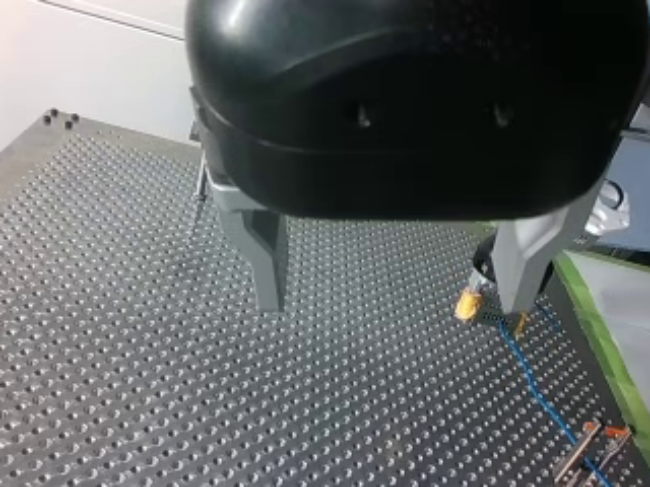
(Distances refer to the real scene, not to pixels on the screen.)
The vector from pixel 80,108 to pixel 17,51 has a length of 124 mm.
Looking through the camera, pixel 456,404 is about 635 mm away.
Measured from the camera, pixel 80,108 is 1084 mm away.
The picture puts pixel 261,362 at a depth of 614 mm.
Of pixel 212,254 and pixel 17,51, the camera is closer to pixel 212,254.
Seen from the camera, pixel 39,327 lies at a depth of 576 mm.
